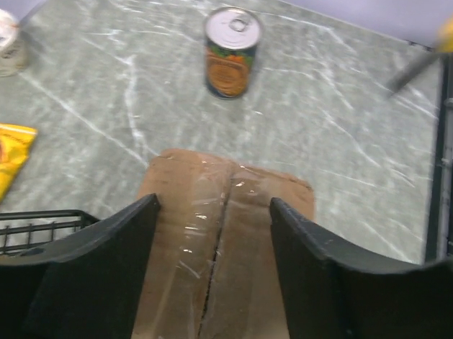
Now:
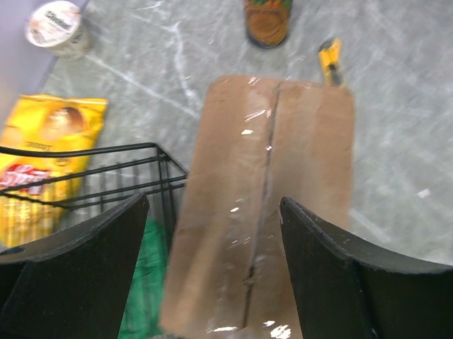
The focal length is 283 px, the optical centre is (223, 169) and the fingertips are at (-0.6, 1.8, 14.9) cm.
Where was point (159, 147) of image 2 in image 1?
[85, 215]
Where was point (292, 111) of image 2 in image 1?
[245, 206]
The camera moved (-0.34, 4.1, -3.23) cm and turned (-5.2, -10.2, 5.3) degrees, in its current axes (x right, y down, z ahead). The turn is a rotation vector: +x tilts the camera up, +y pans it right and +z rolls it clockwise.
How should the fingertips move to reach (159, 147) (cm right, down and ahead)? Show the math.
Match in image 1: (85, 215)
Lens distortion: small
Corrected for the turn = (85, 215) rotated by (5.2, 10.2, -5.3) degrees = (147, 196)
Shift in y = 196 - 147 = 49 px
Pixels from centre = 196 - 169 = 27 px
Depth = (focal length * move down - pixels from centre * move ahead) / shift = (283 * 4.1 - 27 * (-3.23)) / 49 = (1160.3 - (-87.21)) / 49 = 1247.51 / 49 = 25.5 cm
Right of the camera = (x - centre x) * depth / focal length = (159 - 223) * 25.5 / 283 = -5.8 cm
Down from the camera = (y - centre y) * depth / focal length = (147 - 169) * 25.5 / 283 = -2.0 cm
Offset = (right, down, depth) - fingertips = (-5.8, -2.0, 25.5) - (-0.6, 1.8, 14.9) = (-5.2, -3.8, 10.6) cm
Between the fingers? no
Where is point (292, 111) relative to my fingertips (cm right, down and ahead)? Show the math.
Match in image 1: (245, 206)
Lens distortion: small
Corrected for the turn = (245, 206) rotated by (5.2, 10.2, -5.3) degrees = (299, 176)
Shift in y = 176 - 111 = 65 px
Pixels from centre = 176 - 169 = 7 px
Depth = (focal length * move down - pixels from centre * move ahead) / shift = (283 * 4.1 - 7 * (-3.23)) / 65 = (1160.3 - (-22.61)) / 65 = 1182.91 / 65 = 18.2 cm
Right of the camera = (x - centre x) * depth / focal length = (292 - 223) * 18.2 / 283 = 4.4 cm
Down from the camera = (y - centre y) * depth / focal length = (111 - 169) * 18.2 / 283 = -3.7 cm
Offset = (right, down, depth) - fingertips = (4.4, -3.7, 18.2) - (-0.6, 1.8, 14.9) = (5.0, -5.5, 3.3) cm
Between the fingers? no
